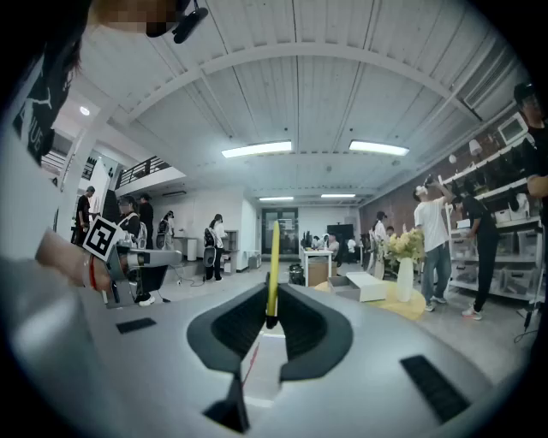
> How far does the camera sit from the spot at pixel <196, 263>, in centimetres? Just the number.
345.6
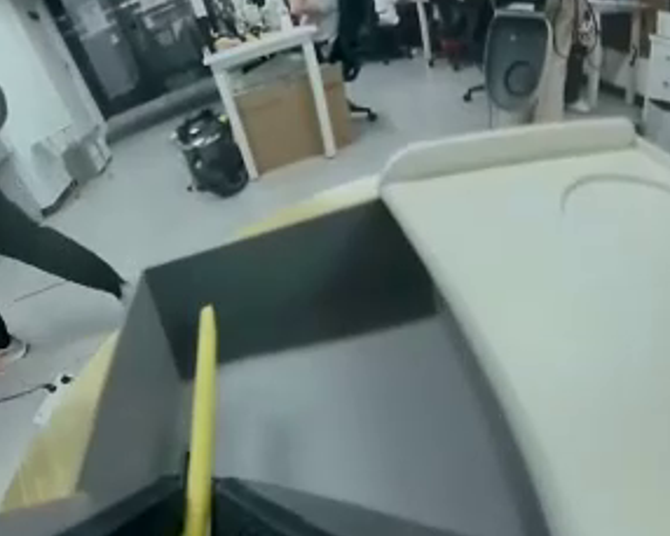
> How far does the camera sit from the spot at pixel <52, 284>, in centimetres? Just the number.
175.9
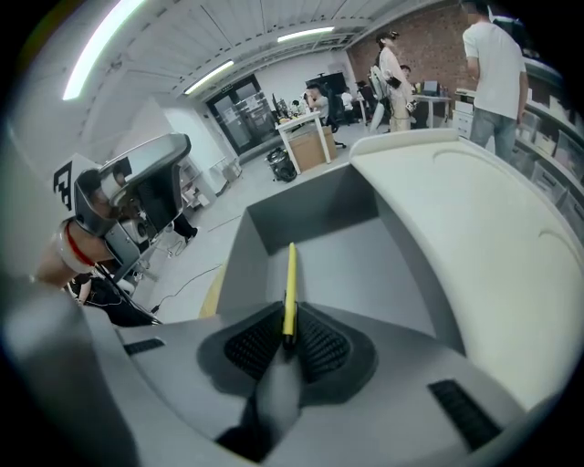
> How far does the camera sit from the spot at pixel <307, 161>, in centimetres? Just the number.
203.9
